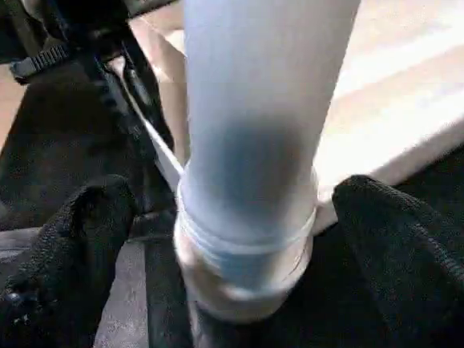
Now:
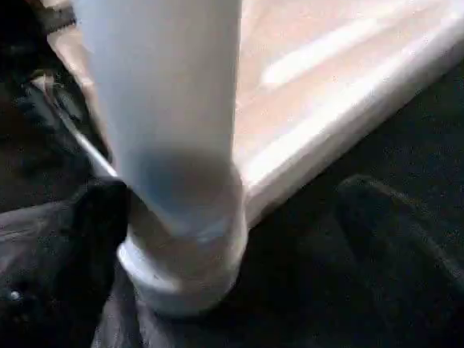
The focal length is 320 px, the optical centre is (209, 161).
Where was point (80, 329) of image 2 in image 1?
on the gripper
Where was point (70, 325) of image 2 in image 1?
on the gripper
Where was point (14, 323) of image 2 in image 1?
on the gripper
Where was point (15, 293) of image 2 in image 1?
on the gripper
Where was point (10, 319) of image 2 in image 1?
on the gripper
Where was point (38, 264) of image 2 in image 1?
on the gripper
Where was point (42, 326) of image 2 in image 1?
on the gripper
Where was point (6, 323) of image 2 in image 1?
on the gripper
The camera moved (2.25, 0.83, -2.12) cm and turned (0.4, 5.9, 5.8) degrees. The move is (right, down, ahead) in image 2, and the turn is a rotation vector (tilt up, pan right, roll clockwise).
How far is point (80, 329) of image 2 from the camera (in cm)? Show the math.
In image 1: it moves with the camera, so can't triangulate
Depth by eye: about 6.7 cm
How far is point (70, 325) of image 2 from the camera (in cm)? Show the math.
In image 1: it moves with the camera, so can't triangulate
Depth by eye: about 6.4 cm
